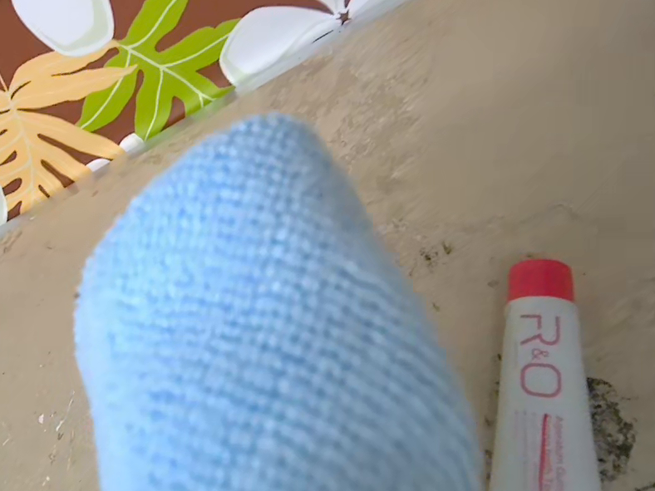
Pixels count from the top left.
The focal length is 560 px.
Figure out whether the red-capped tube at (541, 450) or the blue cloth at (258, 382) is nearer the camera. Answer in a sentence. Of the blue cloth at (258, 382) and the red-capped tube at (541, 450), the camera is closer to the blue cloth.
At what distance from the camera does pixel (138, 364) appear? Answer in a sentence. Pixel (138, 364) sits 6.3cm from the camera.
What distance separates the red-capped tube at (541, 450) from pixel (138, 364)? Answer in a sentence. In the real scene, the red-capped tube at (541, 450) and pixel (138, 364) are separated by 24.6cm, point to point.
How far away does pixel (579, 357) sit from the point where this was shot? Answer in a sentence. From where the picture was taken, pixel (579, 357) is about 29.0cm away.
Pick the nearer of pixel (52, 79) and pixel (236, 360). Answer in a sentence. Of pixel (52, 79) and pixel (236, 360), the one in front from the camera's view is pixel (236, 360).
